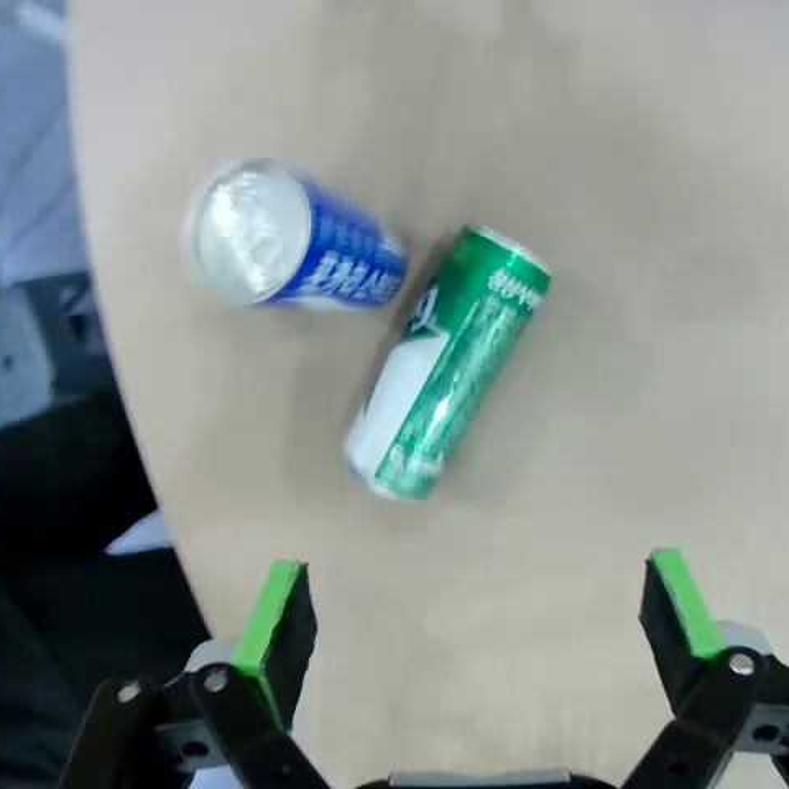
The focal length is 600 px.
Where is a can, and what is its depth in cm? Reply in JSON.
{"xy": [489, 286], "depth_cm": 26.3}
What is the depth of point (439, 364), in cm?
27.0
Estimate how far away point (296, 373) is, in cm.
33.5
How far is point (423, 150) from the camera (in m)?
0.310
